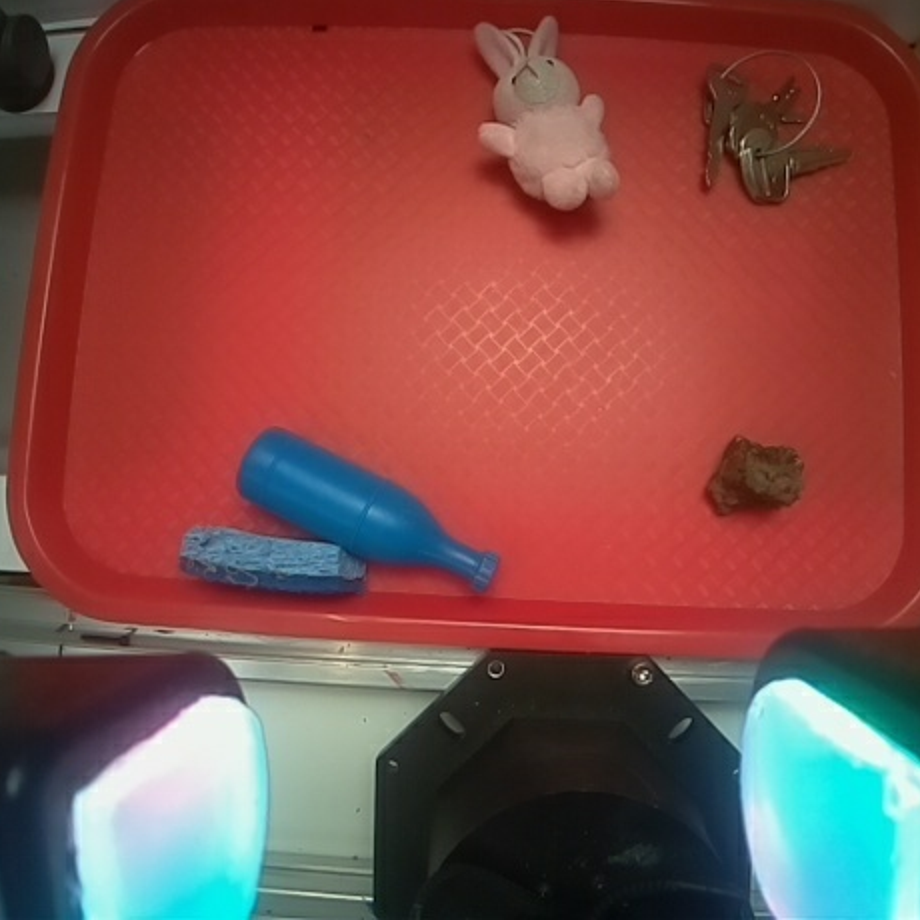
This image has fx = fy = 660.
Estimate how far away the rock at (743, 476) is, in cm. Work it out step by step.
Physical size: about 3.7 cm
Endpoints: (711, 476), (803, 476)
Apparent size = 803 - 711 = 92 px
Distance = focal length * physical size / apparent size = 660 * 3.7 / 92 = 26.5 cm
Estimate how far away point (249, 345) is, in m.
0.299
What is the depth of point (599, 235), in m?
0.302
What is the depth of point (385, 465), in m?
0.293
